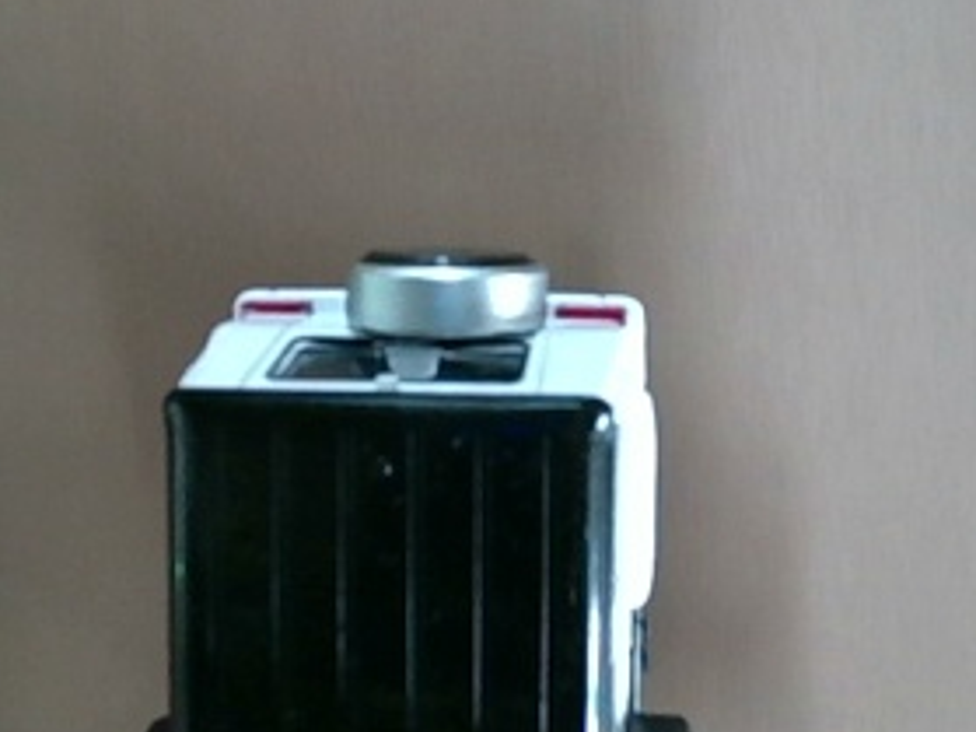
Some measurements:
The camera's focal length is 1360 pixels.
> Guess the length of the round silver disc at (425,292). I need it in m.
about 0.020 m
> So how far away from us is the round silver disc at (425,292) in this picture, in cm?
about 12.9 cm
